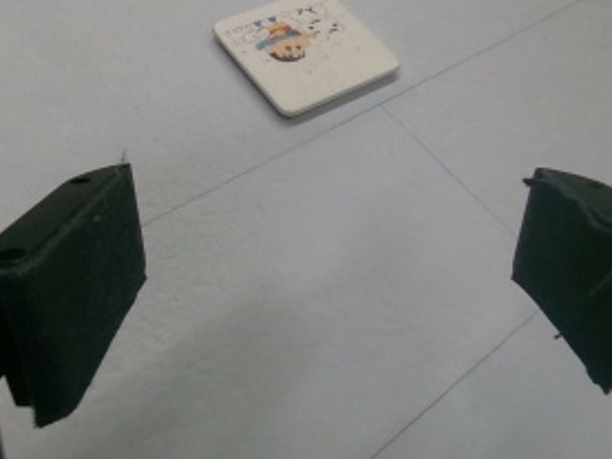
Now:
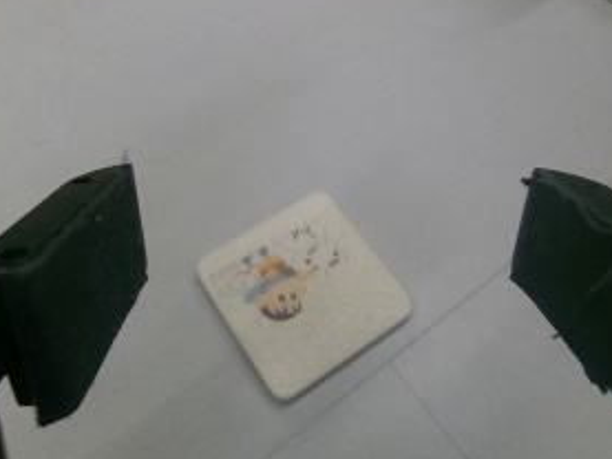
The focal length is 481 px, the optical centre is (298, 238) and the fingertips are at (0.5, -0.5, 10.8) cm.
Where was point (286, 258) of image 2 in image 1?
[292, 24]
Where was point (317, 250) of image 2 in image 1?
[319, 22]
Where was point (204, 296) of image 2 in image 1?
[220, 50]
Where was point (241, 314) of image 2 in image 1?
[254, 56]
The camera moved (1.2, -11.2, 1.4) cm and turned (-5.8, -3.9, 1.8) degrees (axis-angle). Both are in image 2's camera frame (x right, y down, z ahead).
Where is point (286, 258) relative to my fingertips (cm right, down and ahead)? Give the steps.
Same point in image 1: (292, 24)
Lens distortion: small
Corrected for the turn = (292, 24) rotated by (5.8, 3.9, -1.8) degrees = (317, -38)
Parallax in y = -38 - 258 = -296 px
Pixels from centre = -38 - 238 = -276 px
Depth = (focal length * move down - pixels from centre * move ahead) / parallax = (481 * (-11.2) - (-276) * 1.4) / (-296) = (-5387.2 - (-386.4)) / (-296) = -5000.8 / (-296) = 16.9 cm
Right of the camera = (x - centre x) * depth / focal length = (286 - 298) * 16.9 / 481 = -0.4 cm
Down from the camera = (y - centre y) * depth / focal length = (258 - 238) * 16.9 / 481 = 0.7 cm
Offset = (right, down, depth) - fingertips = (-0.4, 0.7, 16.9) - (0.5, -0.5, 10.8) = (-0.9, 1.2, 6.1) cm
Between the fingers? no
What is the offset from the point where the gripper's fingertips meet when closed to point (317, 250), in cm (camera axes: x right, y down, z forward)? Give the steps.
Same point in image 1: (319, 22)
Lens distortion: small
Corrected for the turn = (319, 22) rotated by (5.8, 3.9, -1.8) degrees = (346, -42)
Parallax in y = -42 - 250 = -292 px
Pixels from centre = -42 - 238 = -280 px
Depth = (focal length * move down - pixels from centre * move ahead) / parallax = (481 * (-11.2) - (-280) * 1.4) / (-292) = (-5387.2 - (-392)) / (-292) = -4995.2 / (-292) = 17.1 cm
Right of the camera = (x - centre x) * depth / focal length = (317 - 298) * 17.1 / 481 = 0.7 cm
Down from the camera = (y - centre y) * depth / focal length = (250 - 238) * 17.1 / 481 = 0.4 cm
Offset = (right, down, depth) - fingertips = (0.7, 0.4, 17.1) - (0.5, -0.5, 10.8) = (0.2, 0.9, 6.3) cm
Between the fingers? no
